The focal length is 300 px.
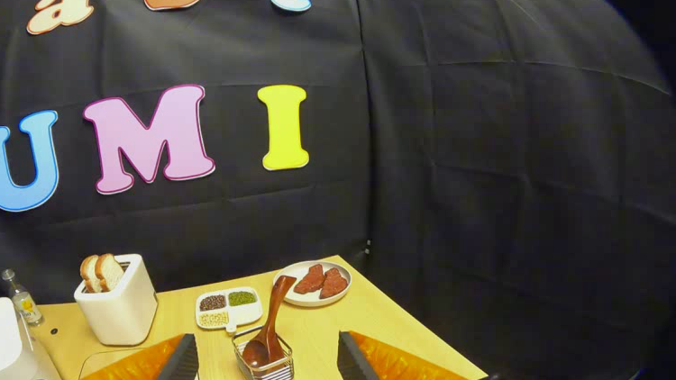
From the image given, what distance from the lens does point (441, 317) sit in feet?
3.043

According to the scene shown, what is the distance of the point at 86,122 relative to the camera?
0.552 metres

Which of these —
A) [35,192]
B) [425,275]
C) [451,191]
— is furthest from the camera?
[425,275]

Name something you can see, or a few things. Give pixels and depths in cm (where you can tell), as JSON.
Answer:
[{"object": "white toaster", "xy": [116, 302], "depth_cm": 38.8}, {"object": "small bottle", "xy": [20, 297]}, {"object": "round plate", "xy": [312, 283], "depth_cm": 70.4}, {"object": "wooden spoon", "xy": [269, 320], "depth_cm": 41.0}, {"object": "divided dish", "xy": [227, 308], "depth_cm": 58.6}, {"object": "chopstick holder", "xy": [265, 369], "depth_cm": 33.0}]

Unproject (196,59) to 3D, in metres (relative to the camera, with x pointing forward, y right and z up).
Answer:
(0.707, -0.390, 0.454)

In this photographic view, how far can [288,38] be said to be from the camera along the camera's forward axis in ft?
2.836

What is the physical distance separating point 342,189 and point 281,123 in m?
0.348

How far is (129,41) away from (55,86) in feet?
0.880

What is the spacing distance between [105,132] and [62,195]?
247mm

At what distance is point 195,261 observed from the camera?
0.790m

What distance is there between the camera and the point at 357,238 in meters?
1.145

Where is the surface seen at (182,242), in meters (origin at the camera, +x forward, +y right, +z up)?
(0.763, -0.460, -0.179)

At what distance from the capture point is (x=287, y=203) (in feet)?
3.097

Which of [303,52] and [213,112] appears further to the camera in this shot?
[303,52]

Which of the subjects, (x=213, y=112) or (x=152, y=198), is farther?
(x=213, y=112)

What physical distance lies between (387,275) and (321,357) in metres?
0.712

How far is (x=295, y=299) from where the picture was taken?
23.86 inches

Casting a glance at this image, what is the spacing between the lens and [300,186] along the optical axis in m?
0.963
